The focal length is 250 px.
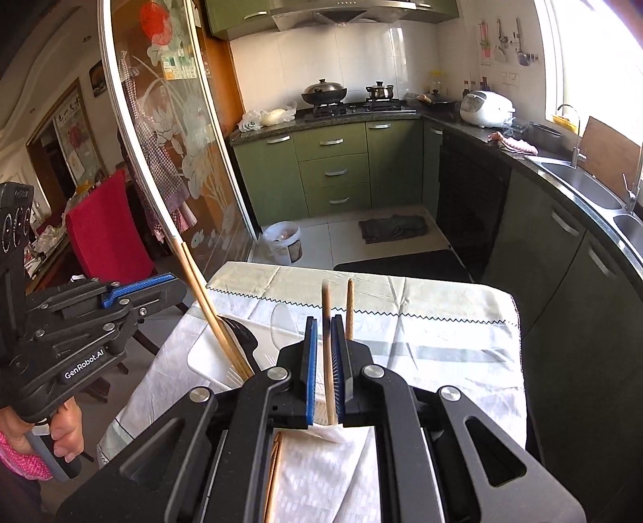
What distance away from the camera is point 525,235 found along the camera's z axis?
0.665 meters

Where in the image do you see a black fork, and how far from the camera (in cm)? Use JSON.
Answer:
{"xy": [238, 334], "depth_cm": 22.0}

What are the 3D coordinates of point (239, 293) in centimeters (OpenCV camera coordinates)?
(-15.4, 5.4, 46.2)

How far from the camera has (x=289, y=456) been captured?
0.772 feet

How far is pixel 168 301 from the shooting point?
14.4 cm

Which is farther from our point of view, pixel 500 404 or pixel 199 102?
pixel 199 102

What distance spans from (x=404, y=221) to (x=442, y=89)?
1.177 meters

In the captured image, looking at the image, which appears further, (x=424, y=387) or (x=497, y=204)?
(x=497, y=204)

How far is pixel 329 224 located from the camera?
6.157ft

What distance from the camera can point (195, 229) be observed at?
101.2cm

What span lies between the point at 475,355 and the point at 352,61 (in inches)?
82.31

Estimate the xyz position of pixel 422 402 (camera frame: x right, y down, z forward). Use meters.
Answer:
(0.033, 0.044, 0.066)

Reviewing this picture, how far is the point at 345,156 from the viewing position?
1.509 meters

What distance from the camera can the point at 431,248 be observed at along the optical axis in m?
1.486

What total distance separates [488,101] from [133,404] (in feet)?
5.644

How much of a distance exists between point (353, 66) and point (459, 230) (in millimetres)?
1489

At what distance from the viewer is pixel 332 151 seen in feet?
4.863

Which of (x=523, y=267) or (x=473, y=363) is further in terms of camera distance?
(x=523, y=267)
